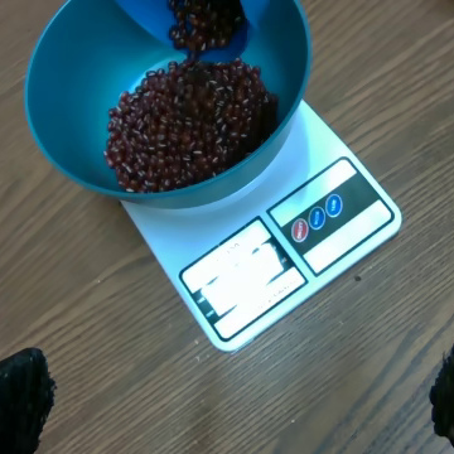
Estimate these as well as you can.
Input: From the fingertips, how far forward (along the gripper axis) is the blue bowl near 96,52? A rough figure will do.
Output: 9 inches
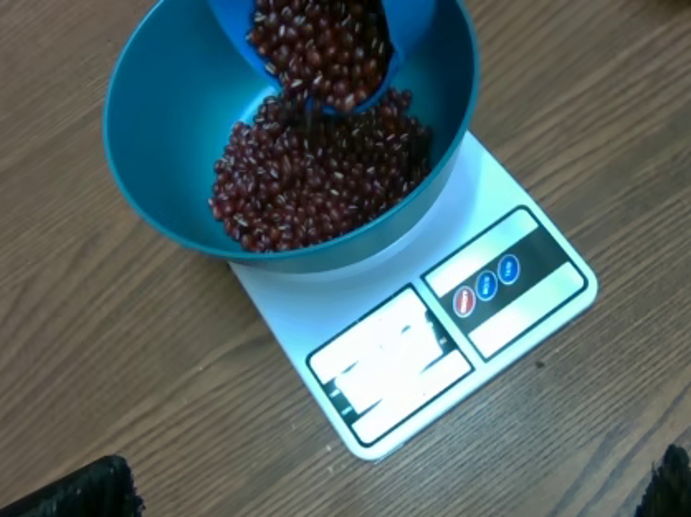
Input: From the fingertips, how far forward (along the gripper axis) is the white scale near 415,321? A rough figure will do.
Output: 7 inches
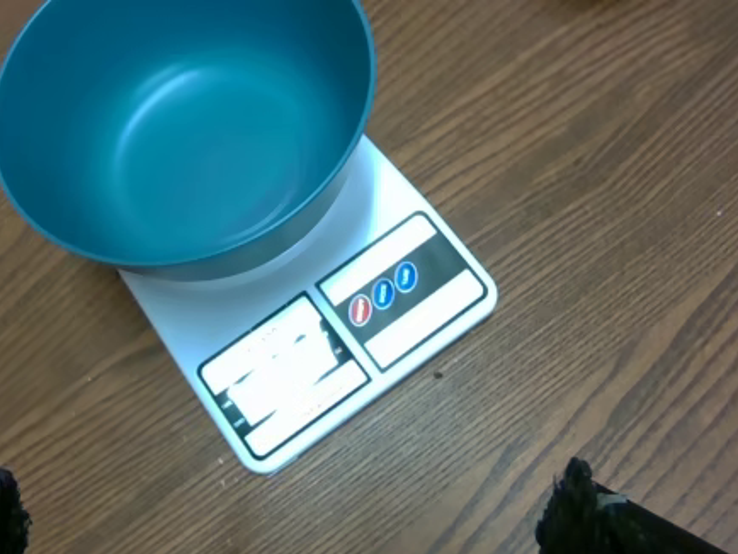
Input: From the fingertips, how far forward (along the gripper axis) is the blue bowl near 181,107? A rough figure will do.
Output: 10 inches
